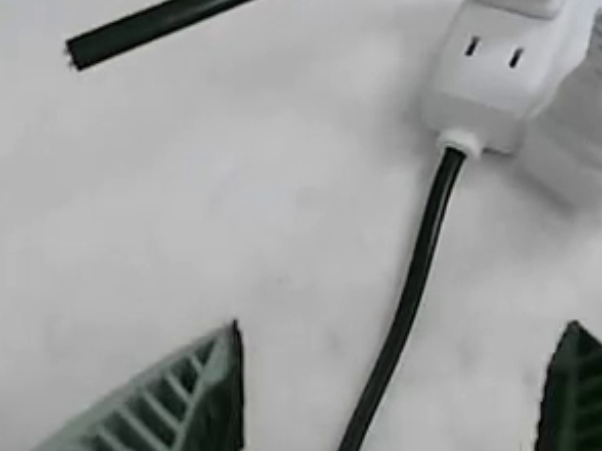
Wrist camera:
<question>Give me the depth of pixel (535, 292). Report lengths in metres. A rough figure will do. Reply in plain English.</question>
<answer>From the lens, pixel (535, 292) is about 0.23 m away.</answer>
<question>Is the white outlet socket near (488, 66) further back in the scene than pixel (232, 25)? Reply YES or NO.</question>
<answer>NO</answer>
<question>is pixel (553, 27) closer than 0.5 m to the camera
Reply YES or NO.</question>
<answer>YES</answer>
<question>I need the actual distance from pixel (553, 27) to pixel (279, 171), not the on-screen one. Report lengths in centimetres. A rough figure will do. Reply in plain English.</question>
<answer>The segment joining pixel (553, 27) and pixel (279, 171) has a length of 9 cm.</answer>
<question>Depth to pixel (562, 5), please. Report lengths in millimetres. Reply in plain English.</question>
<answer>Measured from the camera, pixel (562, 5) is 251 mm away.</answer>
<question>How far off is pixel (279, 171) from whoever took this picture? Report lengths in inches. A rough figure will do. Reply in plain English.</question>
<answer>From where the picture was taken, pixel (279, 171) is about 10 in away.</answer>
